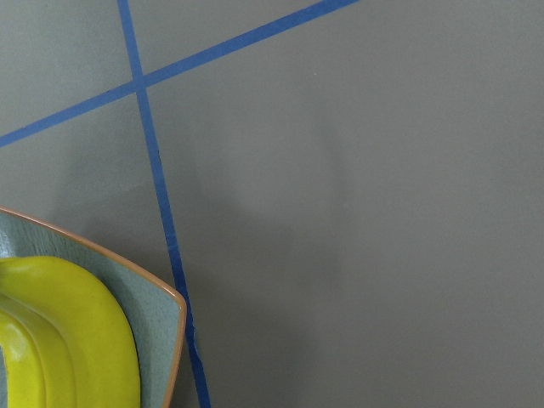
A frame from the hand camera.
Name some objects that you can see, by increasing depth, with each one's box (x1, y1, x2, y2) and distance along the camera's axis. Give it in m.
- gray square plate: [0, 207, 186, 408], 0.260 m
- yellow banana: [0, 257, 140, 408], 0.261 m
- yellow banana: [0, 293, 76, 408], 0.273 m
- yellow banana: [0, 310, 46, 408], 0.287 m

